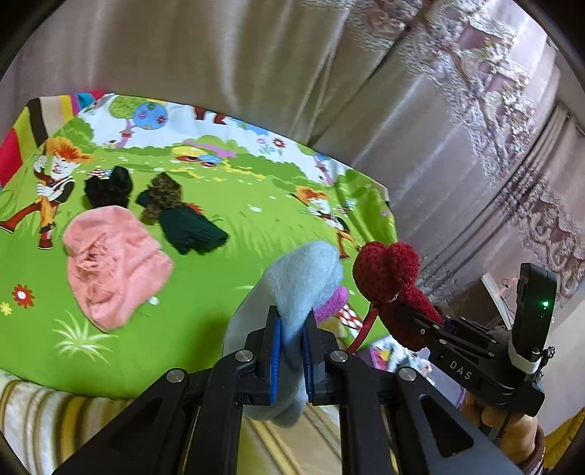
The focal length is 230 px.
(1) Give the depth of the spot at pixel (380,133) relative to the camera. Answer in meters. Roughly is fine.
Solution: 0.64 m.
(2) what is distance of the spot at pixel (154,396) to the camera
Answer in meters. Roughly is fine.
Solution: 0.05 m.
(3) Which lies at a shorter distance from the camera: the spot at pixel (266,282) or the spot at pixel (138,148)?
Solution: The spot at pixel (266,282).
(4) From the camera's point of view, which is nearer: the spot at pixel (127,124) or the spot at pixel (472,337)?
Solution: The spot at pixel (472,337).
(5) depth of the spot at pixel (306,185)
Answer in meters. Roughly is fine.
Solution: 0.62 m.
